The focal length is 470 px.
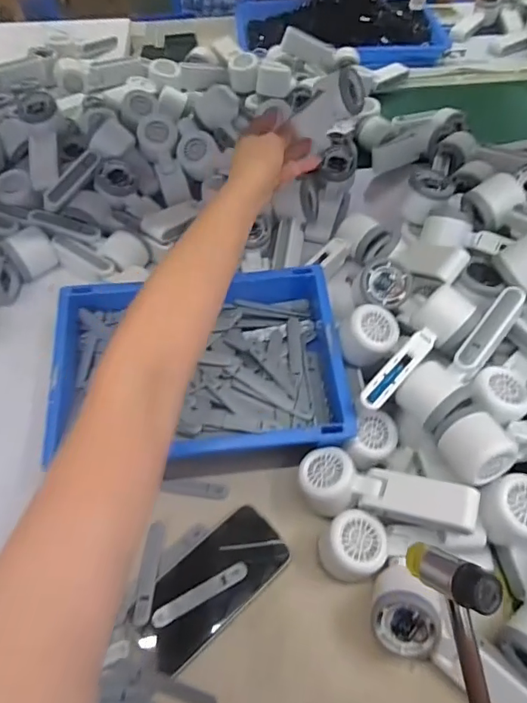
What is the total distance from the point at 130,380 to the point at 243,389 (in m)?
0.199

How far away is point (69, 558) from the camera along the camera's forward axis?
0.809ft

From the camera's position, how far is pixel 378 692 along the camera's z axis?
1.403ft

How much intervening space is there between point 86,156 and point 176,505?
1.615 feet

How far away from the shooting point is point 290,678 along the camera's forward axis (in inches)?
16.93

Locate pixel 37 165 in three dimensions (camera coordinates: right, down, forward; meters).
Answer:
(-0.337, -0.278, 0.708)

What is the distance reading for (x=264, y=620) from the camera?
1.480ft

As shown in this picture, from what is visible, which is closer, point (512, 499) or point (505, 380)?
point (512, 499)

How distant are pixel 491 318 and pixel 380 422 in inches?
6.08

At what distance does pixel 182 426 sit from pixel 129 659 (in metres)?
0.212

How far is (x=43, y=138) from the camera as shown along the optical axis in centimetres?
72.2

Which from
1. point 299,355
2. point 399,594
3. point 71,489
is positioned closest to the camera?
point 71,489

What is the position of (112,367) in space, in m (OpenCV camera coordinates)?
(-0.106, 0.012, 0.334)

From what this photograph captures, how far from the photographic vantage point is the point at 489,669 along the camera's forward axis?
407mm

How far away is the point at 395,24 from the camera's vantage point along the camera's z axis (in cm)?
108.7

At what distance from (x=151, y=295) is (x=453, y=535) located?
0.340m

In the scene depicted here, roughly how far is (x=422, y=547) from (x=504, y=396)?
0.222m

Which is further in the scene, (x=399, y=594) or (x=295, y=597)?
(x=295, y=597)

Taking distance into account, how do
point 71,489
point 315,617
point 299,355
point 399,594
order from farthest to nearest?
point 299,355 > point 315,617 > point 399,594 > point 71,489

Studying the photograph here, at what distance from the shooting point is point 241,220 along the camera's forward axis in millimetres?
428

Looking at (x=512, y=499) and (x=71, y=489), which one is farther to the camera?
(x=512, y=499)

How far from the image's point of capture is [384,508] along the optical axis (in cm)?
44.8

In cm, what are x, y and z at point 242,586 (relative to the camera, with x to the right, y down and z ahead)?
(-2.0, 22.8, 46.1)
